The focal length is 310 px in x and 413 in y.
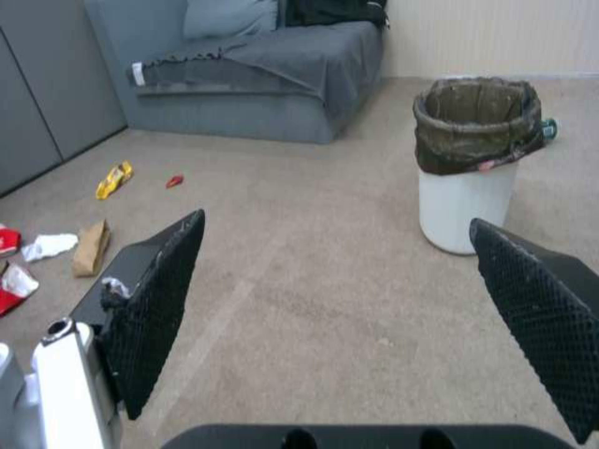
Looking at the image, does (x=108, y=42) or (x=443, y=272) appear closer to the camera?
(x=443, y=272)

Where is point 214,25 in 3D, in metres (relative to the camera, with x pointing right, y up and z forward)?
(-0.494, 0.887, 1.763)

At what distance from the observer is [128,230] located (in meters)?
1.08

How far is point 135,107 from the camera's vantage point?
1.82 metres

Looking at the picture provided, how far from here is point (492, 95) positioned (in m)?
0.74

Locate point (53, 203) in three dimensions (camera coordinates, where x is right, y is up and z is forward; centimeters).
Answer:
(-108.8, 9.0, 133.9)

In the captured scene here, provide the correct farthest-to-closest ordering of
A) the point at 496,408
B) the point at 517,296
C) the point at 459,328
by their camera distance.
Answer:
the point at 459,328
the point at 496,408
the point at 517,296

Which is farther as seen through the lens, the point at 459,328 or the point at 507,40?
the point at 507,40

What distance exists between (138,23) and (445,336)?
1974mm

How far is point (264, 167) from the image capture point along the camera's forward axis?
1.25 metres

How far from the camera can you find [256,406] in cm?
55.4

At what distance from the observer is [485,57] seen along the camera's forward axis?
1562 millimetres

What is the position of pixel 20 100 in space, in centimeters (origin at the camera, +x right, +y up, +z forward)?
(-139.1, 48.5, 151.2)

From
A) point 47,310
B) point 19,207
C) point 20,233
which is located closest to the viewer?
point 47,310

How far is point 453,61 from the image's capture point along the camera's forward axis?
1.63 meters

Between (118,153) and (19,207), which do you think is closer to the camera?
(19,207)

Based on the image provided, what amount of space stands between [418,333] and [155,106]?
1680mm

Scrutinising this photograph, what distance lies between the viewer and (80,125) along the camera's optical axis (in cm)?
174.9

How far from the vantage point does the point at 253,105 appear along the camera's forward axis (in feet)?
4.60

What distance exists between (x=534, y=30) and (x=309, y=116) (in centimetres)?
112.0

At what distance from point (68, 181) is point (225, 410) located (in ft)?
4.69

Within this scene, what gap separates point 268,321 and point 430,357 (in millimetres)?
336

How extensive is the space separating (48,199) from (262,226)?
43.65 inches
